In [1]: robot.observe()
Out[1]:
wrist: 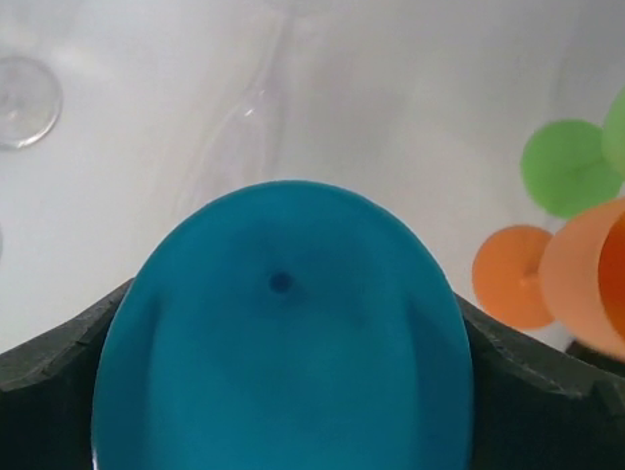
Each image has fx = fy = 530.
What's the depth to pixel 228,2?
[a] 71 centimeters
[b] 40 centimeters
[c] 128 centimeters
b
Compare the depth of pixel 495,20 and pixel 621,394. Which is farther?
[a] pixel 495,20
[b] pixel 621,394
a
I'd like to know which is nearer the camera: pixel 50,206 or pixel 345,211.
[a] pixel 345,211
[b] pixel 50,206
a
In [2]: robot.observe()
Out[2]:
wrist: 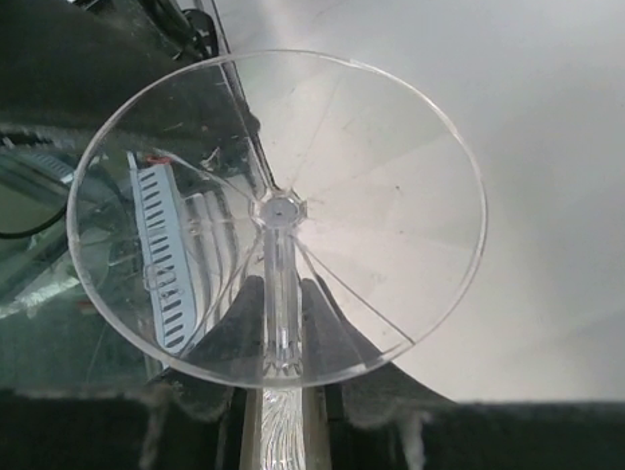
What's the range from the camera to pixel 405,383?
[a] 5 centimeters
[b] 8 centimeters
b
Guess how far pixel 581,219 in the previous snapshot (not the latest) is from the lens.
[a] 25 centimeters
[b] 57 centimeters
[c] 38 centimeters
a
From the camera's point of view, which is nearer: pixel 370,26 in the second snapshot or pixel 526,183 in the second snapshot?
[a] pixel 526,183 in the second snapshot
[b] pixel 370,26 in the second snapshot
a
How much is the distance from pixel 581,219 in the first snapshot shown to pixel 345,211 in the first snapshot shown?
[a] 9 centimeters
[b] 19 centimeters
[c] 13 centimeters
b
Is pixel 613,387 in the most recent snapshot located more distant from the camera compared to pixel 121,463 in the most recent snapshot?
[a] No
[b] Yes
b
